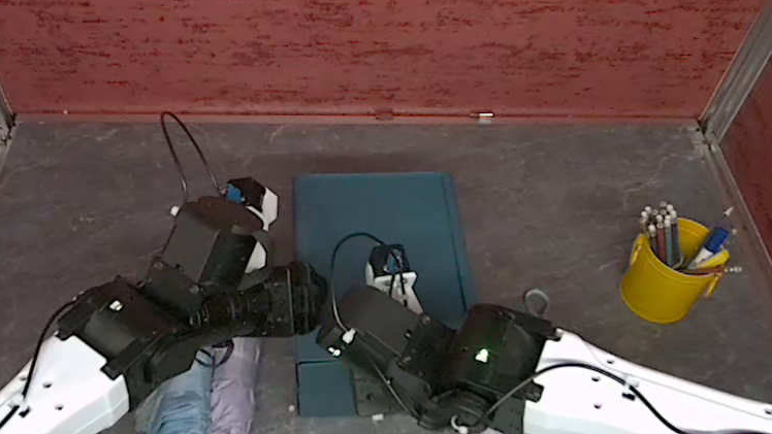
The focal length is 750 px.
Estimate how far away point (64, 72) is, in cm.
120.3
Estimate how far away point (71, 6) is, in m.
1.10
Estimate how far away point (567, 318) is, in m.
1.00
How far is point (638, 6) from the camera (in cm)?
109.8
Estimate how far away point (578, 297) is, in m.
1.03
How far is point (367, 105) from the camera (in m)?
1.26
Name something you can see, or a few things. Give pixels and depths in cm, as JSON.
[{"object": "pens in cup", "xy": [661, 221], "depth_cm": 89.4}, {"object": "yellow pen cup", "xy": [652, 289], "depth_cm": 94.9}]
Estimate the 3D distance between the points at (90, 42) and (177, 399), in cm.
59.0
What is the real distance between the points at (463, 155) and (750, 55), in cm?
45.7
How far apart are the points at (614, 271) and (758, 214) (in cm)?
29.8
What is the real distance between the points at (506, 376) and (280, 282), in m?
0.24
